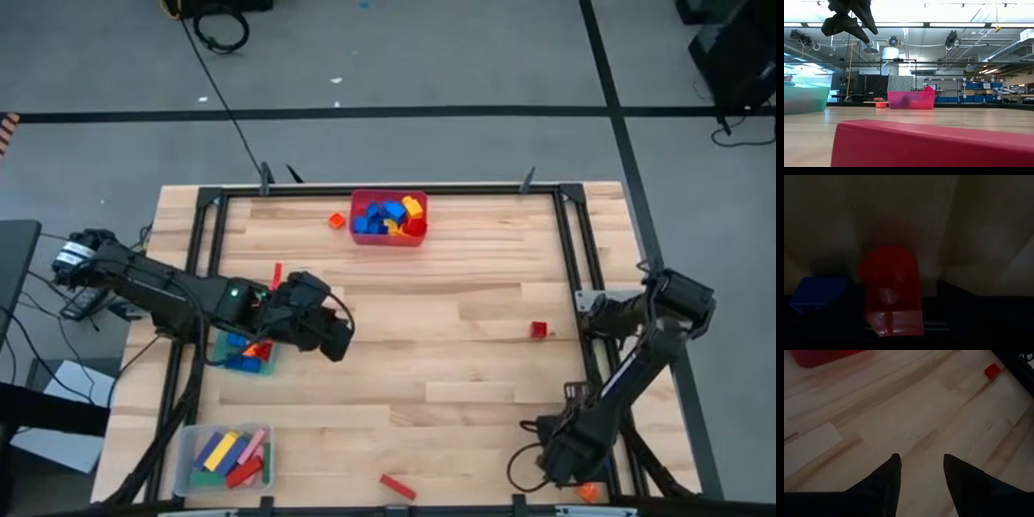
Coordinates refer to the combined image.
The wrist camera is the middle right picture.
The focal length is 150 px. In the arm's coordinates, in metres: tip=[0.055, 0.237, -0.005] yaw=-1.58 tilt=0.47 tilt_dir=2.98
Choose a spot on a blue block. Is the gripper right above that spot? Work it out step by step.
Blue block: at (818, 293)
Spot straight below the gripper: (906, 285)
Offset right in the image ≈ -0.053 m
Offset up in the image ≈ 0.014 m, ignoring height (the point only appears below the landing spot because of the viewpoint)
Image right, in the arm's axes = (cos(yaw), sin(yaw)) = (cos(-1.58), sin(-1.58)) = (-0.009, -1.000)
Image up, in the arm's axes = (-sin(yaw), cos(yaw)) = (1.000, -0.009)
Move = offset right × image right + offset up × image up = -0.053 × (-0.009, -1.000) + 0.014 × (1.000, -0.009) = (0.014, 0.053) m
Target = tip + move = (0.055, 0.237) + (0.014, 0.053) = (0.069, 0.290) m
Distance to move = √(0.014² + 0.053²) = 0.055 m
Lined up (within 0.02 m)? 0.055 ≥ 0.02, so no
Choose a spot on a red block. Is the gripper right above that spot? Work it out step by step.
Red block: at (890, 290)
Spot straight below the gripper: (906, 285)
Offset right in the image ≈ -0.009 m
Offset up in the image ≈ 0.030 m, ignoring height (the point only appears below the landing spot because of the viewpoint)
Image right, in the arm's axes = (cos(yaw), sin(yaw)) = (cos(-1.58), sin(-1.58)) = (-0.009, -1.000)
Image up, in the arm's axes = (-sin(yaw), cos(yaw)) = (1.000, -0.009)
Move = offset right × image right + offset up × image up = -0.009 × (-0.009, -1.000) + 0.030 × (1.000, -0.009) = (0.030, 0.009) m
Target = tip + move = (0.055, 0.237) + (0.030, 0.009) = (0.085, 0.246) m
Distance to move = √(0.030² + 0.009²) = 0.031 m
Lined up (within 0.02 m)? 0.031 ≥ 0.02, so no
